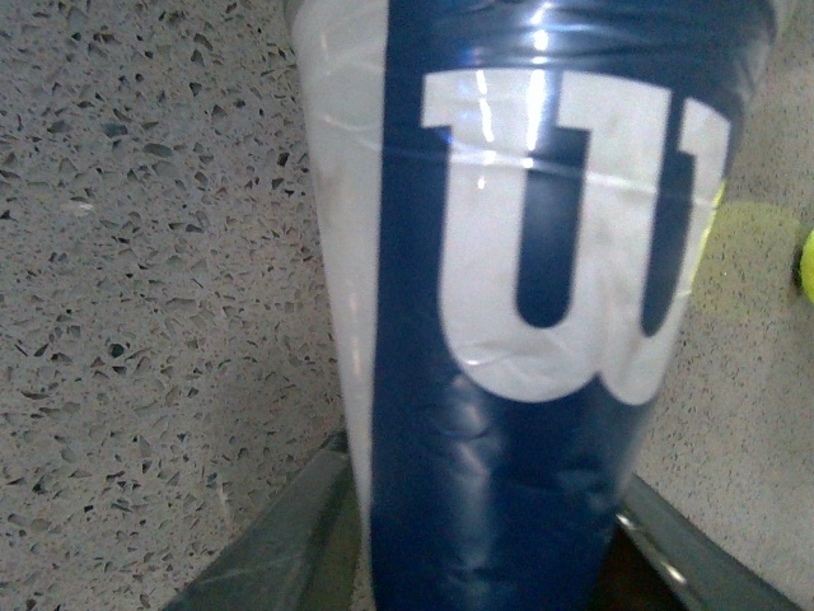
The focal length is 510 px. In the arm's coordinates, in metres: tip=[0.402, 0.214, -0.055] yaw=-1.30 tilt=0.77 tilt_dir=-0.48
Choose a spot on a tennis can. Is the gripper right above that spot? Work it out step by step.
Tennis can: at (534, 318)
Going straight down, the gripper lands at: (357, 398)
Gap right in the picture: about -0.019 m, after correcting for the viewing angle (in raw pixels, the point is right of the landing spot)
Gap up in the picture: about 0.022 m
Picture right, in the arm's axes = (cos(yaw), sin(yaw)) = (cos(-1.30), sin(-1.30)) = (0.267, -0.964)
Picture up, in the arm's axes = (-sin(yaw), cos(yaw)) = (0.964, 0.267)
Move = gap right * picture right + gap up * picture up = -0.019 * (0.267, -0.964) + 0.022 * (0.964, 0.267) = (0.016, 0.024) m
Target = tip + move = (0.402, 0.214) + (0.016, 0.024) = (0.418, 0.238) m
Length of the move = sqrt(0.016^2 + 0.024^2) = 0.029 m
Lined up (within 0.02 m)? 0.029 >= 0.02, so no
